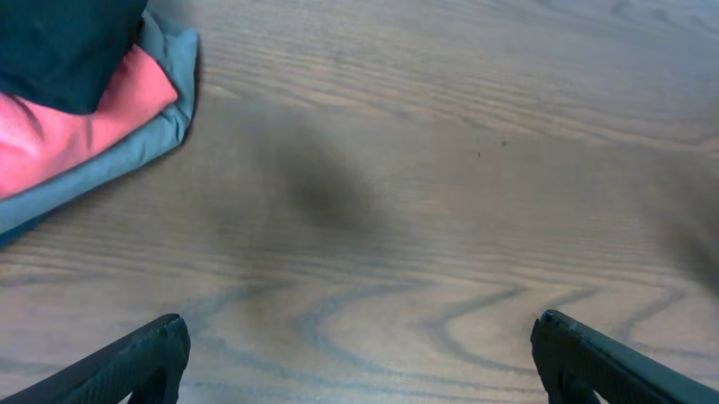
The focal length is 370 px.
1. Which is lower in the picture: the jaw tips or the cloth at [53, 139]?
The jaw tips.
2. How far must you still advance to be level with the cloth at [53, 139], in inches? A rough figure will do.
Roughly 6 in.
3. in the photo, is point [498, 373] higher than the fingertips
No.
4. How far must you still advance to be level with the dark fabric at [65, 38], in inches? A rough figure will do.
Roughly 6 in.
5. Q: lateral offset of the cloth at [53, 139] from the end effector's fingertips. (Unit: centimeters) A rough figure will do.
19 cm left.
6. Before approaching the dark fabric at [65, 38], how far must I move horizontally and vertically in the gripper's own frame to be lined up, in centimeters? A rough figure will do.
16 cm left, then 7 cm up.
